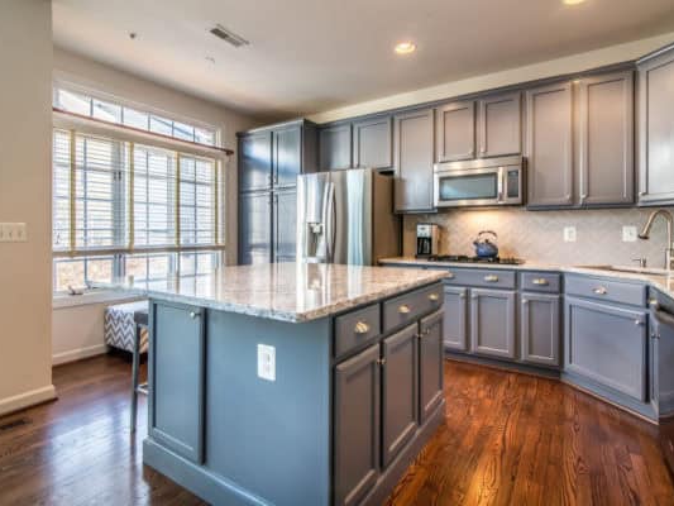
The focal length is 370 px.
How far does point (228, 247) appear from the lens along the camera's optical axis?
487 cm

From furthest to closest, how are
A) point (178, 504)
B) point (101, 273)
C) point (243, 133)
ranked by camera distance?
point (243, 133) > point (101, 273) > point (178, 504)

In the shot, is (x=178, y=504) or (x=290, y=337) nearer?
(x=290, y=337)

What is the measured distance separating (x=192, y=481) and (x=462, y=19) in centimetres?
325

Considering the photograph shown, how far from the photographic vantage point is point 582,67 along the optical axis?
313cm

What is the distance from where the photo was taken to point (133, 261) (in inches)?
152

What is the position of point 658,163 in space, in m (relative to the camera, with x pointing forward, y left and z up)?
(2.53, -2.26, 0.63)

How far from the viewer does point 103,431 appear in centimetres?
218

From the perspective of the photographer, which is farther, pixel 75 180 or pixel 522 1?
pixel 75 180

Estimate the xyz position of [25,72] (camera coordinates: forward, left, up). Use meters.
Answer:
(2.52, 2.03, 1.18)

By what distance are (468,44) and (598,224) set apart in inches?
73.7

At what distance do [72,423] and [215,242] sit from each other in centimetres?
265

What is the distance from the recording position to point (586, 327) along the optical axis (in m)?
2.60

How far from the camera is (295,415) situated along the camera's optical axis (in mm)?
1336

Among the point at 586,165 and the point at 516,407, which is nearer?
the point at 516,407

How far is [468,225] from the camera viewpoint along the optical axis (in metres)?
3.77

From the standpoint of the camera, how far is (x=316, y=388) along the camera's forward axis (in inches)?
50.4

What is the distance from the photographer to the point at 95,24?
289 cm

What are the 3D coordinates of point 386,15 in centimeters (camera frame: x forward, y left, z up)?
(264, -36, 169)

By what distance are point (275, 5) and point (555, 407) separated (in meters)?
3.30

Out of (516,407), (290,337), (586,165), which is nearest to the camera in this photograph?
(290,337)

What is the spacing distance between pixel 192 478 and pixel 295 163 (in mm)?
3400

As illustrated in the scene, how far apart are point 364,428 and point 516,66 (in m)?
3.45
